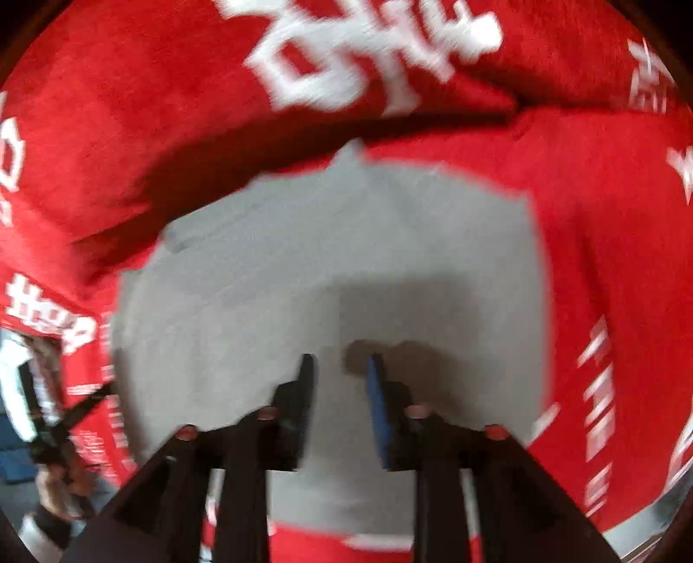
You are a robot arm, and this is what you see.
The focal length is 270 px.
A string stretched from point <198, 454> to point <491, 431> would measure 9.1 centimetres.
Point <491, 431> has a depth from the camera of 6.7 centimetres.
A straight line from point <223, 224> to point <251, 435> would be 19.9 centimetres long.
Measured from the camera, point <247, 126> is 14.6 centimetres away.
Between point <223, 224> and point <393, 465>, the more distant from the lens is point <223, 224>.
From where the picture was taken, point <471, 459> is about 6.4 centimetres away.
